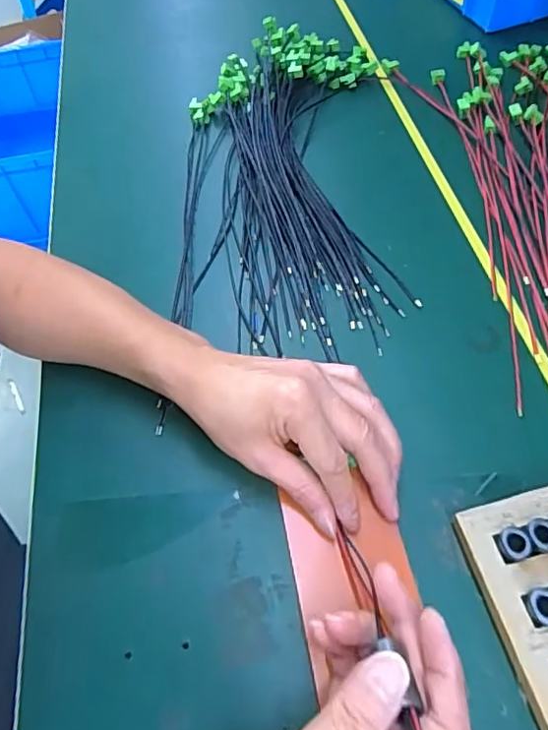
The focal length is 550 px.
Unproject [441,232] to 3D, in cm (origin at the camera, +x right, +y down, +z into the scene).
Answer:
(15.4, -12.7, 50.7)

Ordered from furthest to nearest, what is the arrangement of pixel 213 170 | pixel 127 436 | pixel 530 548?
pixel 213 170 → pixel 127 436 → pixel 530 548

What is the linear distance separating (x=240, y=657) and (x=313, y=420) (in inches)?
5.64

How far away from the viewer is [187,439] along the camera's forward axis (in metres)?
0.43

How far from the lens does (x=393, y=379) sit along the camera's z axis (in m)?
0.46

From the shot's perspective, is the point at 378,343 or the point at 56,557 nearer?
the point at 56,557

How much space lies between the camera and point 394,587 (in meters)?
0.33

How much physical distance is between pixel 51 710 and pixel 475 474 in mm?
301

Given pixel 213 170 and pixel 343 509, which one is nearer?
pixel 343 509

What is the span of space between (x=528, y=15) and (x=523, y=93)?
15.4 centimetres

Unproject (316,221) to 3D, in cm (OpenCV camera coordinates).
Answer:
(3.9, -13.9, 50.9)

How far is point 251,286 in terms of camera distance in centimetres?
48.8

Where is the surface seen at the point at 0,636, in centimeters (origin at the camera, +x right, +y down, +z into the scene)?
(-17.7, 16.3, 39.9)

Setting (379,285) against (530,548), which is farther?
(379,285)

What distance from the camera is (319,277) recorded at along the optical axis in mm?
489

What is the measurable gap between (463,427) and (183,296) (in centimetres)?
24.1

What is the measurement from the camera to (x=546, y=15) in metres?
0.64

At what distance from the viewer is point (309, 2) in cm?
72.8

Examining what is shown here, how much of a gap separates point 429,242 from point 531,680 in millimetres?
311

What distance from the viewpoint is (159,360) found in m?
0.40

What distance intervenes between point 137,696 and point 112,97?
574 millimetres

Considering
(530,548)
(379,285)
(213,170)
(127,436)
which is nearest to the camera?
(530,548)

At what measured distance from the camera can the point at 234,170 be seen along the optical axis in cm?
54.3
